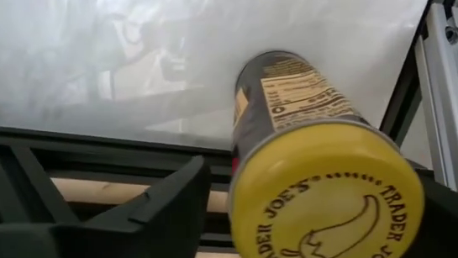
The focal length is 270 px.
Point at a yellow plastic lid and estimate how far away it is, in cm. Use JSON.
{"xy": [327, 213], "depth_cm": 6.5}
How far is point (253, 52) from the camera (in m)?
0.140
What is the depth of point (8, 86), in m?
0.138
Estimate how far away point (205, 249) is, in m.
0.170
